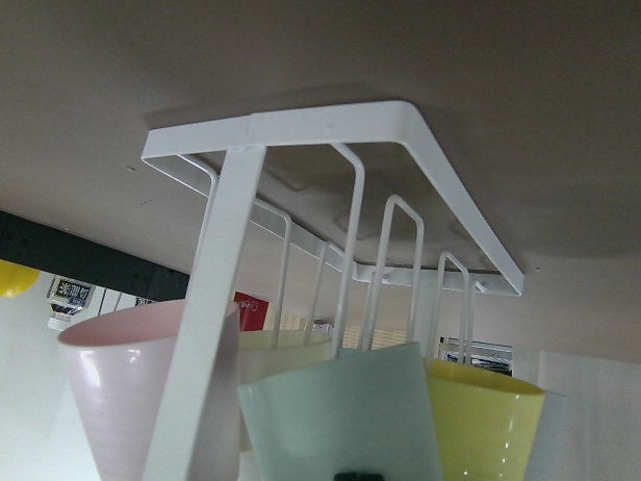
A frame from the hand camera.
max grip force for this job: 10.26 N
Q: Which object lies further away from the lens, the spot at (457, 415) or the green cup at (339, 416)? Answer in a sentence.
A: Checking the spot at (457, 415) against the green cup at (339, 416), the farther from the camera turns out to be the spot at (457, 415).
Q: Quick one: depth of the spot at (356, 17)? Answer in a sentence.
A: From the look of it, the spot at (356, 17) is 11.9 cm from the camera.
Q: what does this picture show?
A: a white metal rack with several pastel-coloured cups on it, seen up close from a low angle.
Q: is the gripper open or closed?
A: can't tell, it isn't clearly visible
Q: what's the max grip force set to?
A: 10.26 N
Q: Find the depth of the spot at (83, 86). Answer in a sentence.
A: Seen from the camera, the spot at (83, 86) lies at a depth of 18.6 cm.
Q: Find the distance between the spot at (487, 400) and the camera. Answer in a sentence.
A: Seen from the camera, the spot at (487, 400) lies at a depth of 19.0 cm.
